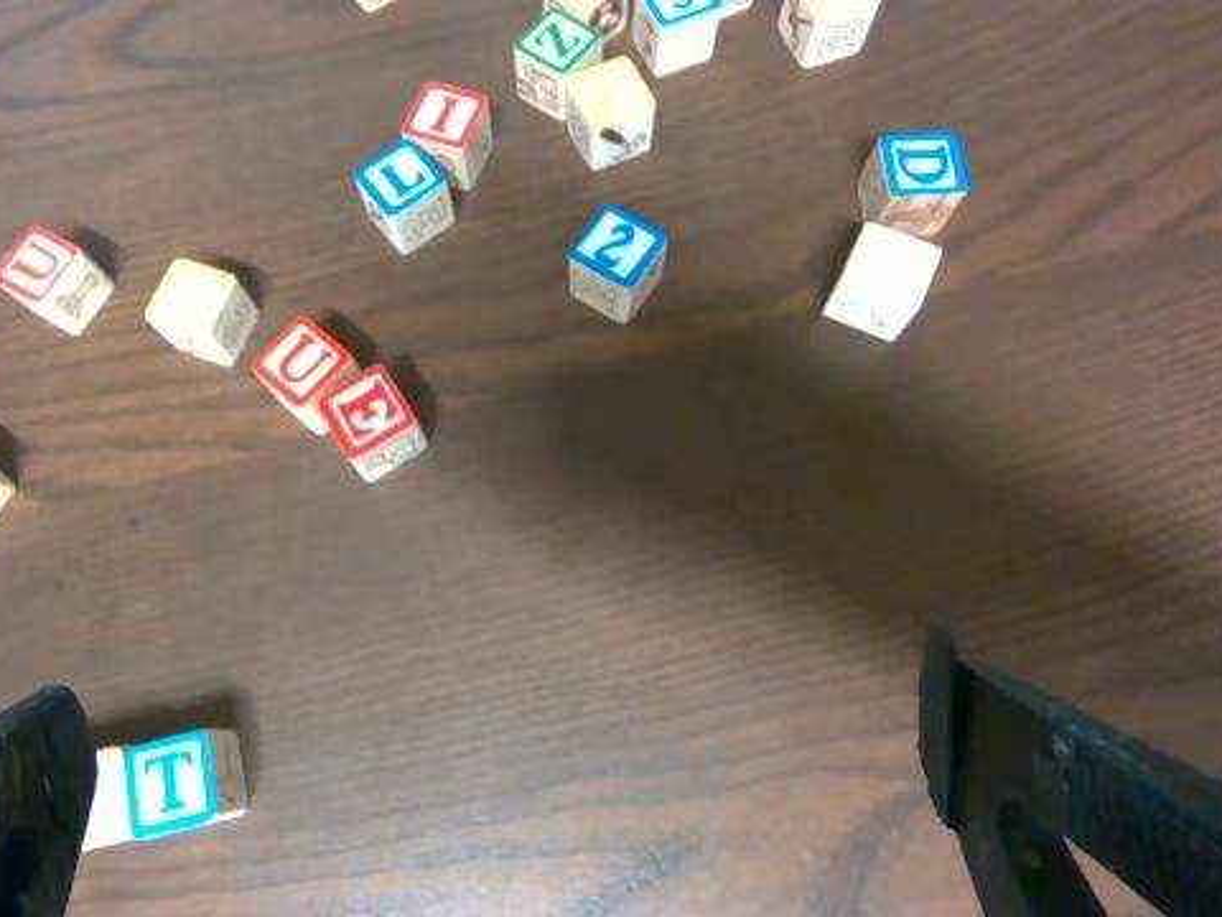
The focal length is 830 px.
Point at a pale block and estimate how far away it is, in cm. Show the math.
Pixel: (889, 271)
Edge pixels: (861, 329), (908, 235)
Size in pixels = sqrt((908 - 861)**2 + (329 - 235)**2) = 105 px
True size ~ 3.9 cm
Depth = focal length * true size / size in pixels = 830 * 3.9 / 105 = 30.8 cm
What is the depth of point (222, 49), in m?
0.424
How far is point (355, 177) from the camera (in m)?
0.354
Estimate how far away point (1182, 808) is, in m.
0.063
